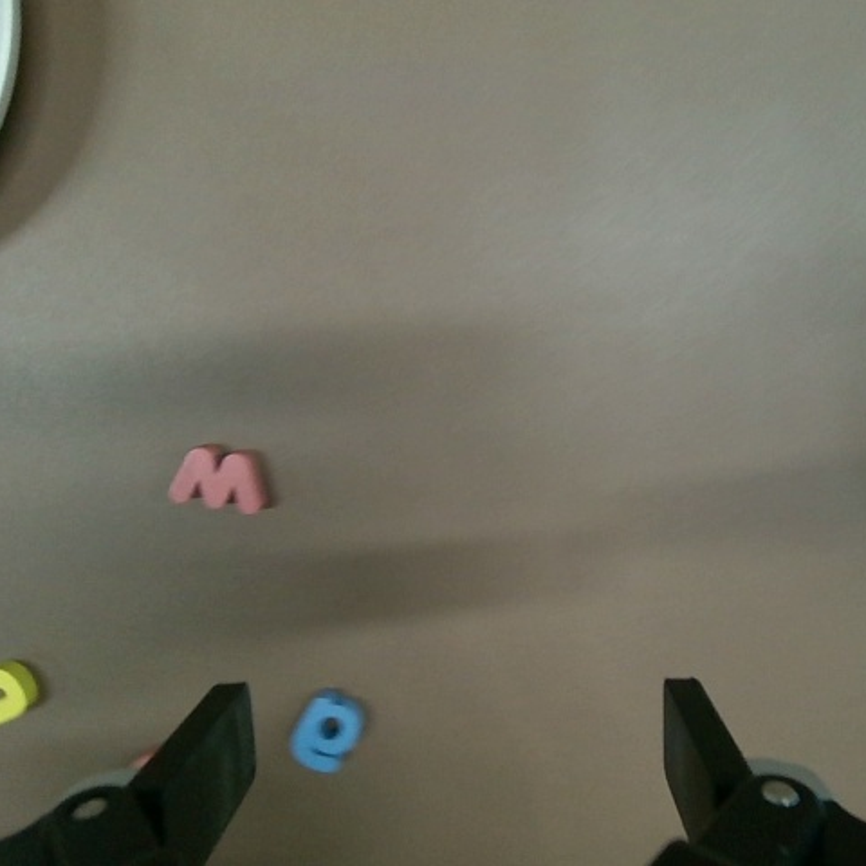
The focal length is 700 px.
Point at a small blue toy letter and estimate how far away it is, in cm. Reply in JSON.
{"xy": [327, 731], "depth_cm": 30.0}
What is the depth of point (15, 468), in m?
0.278
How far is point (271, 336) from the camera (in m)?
0.271
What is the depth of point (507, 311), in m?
0.272
